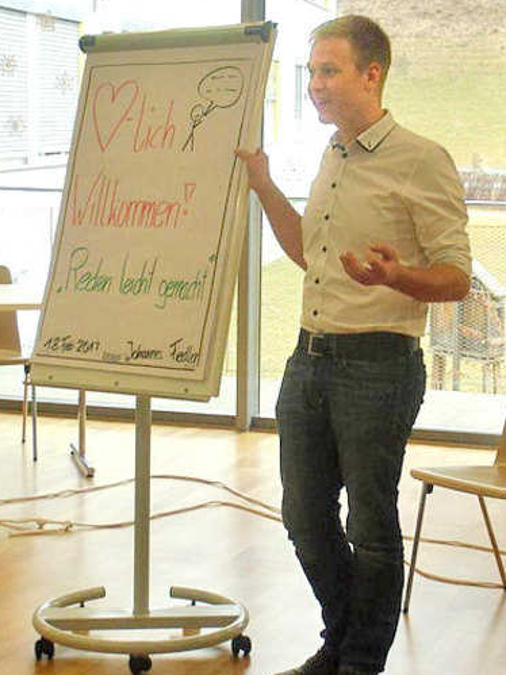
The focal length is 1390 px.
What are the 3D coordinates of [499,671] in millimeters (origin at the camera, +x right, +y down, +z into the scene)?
(692, 936, 3926)

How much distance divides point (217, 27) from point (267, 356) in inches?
156

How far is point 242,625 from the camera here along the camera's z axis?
4.02 m

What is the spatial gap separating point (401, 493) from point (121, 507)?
1.26 metres

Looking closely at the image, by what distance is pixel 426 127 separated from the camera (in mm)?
7233

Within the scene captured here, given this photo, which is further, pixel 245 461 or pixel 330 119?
pixel 245 461

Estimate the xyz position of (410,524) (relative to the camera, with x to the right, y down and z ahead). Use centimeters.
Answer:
(63, 75, 558)

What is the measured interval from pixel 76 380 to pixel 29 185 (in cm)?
417

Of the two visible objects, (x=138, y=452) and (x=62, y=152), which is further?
(x=62, y=152)

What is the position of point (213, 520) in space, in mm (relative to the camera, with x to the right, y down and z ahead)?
(-158, 723, 5535)

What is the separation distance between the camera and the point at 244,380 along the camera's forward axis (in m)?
7.46

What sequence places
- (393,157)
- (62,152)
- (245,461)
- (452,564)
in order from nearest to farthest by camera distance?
(393,157) < (452,564) < (245,461) < (62,152)

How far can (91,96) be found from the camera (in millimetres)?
3995

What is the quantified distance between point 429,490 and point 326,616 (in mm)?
961

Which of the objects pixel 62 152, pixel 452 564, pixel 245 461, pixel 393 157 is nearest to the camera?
pixel 393 157

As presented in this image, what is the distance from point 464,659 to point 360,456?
0.96 meters

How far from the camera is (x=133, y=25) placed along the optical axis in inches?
299

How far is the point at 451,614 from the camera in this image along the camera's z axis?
14.5 feet

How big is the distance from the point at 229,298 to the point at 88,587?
1.34m

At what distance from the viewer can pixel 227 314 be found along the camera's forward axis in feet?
12.1

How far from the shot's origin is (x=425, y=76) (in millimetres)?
7222

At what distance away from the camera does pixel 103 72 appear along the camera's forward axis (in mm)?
3986
